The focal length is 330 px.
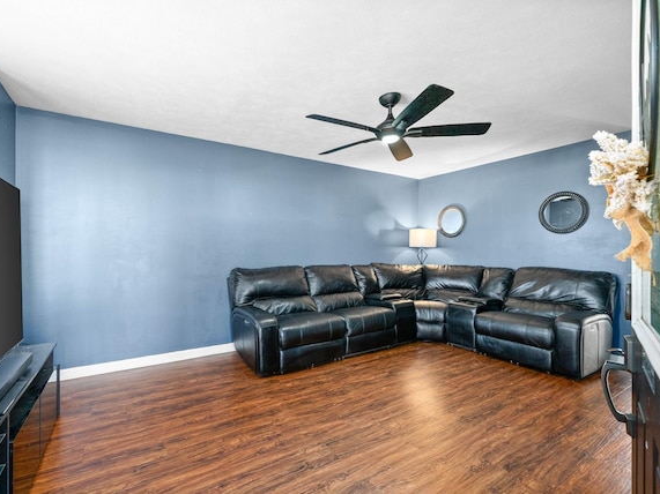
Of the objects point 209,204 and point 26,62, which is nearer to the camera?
point 26,62

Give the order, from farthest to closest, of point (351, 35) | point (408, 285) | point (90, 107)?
point (408, 285) > point (90, 107) > point (351, 35)

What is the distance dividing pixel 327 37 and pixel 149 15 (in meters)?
1.01

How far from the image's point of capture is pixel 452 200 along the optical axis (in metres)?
5.50

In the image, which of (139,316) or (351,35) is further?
(139,316)

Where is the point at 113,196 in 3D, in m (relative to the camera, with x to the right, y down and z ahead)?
(-2.23, -0.52, 3.28)

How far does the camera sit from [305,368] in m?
3.36

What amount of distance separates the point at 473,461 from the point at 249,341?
6.99ft

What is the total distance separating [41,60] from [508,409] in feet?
13.7

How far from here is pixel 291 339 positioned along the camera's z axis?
319cm

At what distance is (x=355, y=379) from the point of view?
309 cm

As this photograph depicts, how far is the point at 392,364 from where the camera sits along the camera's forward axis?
3.49m

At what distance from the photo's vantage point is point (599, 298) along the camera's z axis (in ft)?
11.8

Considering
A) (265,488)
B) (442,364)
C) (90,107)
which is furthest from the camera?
(442,364)

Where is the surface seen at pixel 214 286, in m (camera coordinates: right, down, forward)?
(-1.39, 0.48, 3.87)

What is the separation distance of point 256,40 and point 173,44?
20.7 inches

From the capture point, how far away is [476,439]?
6.97 ft

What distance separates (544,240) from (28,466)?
5.33m

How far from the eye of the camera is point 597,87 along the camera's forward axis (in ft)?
8.70

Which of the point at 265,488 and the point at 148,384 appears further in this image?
the point at 148,384

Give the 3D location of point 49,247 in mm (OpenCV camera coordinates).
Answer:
(-2644, 7, 2974)

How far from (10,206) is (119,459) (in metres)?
1.56

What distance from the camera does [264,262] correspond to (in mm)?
4271
